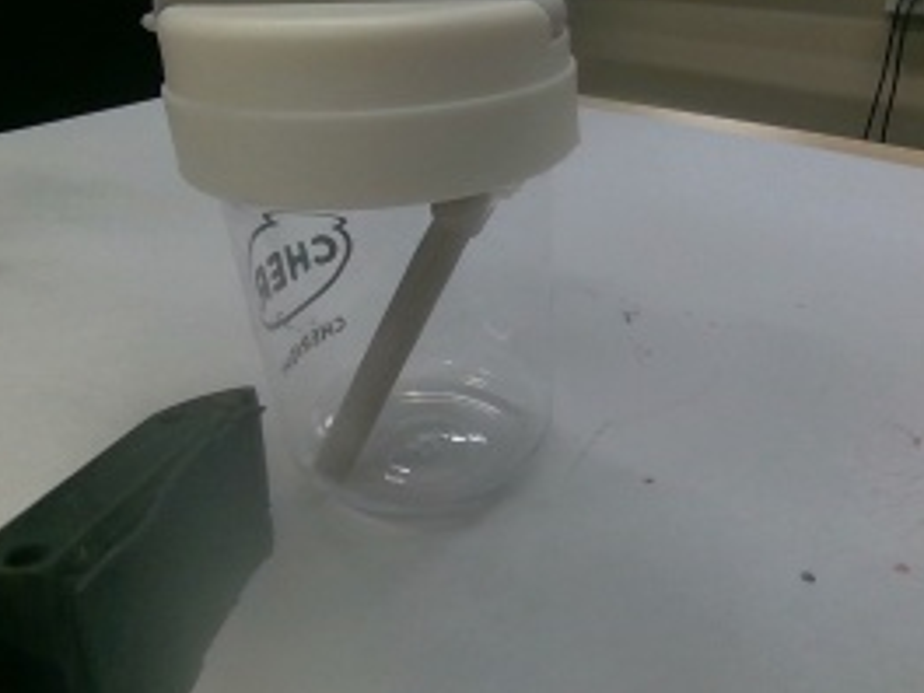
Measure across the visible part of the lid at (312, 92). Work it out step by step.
True size ~ 7.4 cm
Edge pixels: (166, 92), (572, 92)
Size in the image = 572 - 166 = 406 px
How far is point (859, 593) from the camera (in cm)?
17.9
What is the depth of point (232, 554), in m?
0.078
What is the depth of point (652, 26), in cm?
154.4
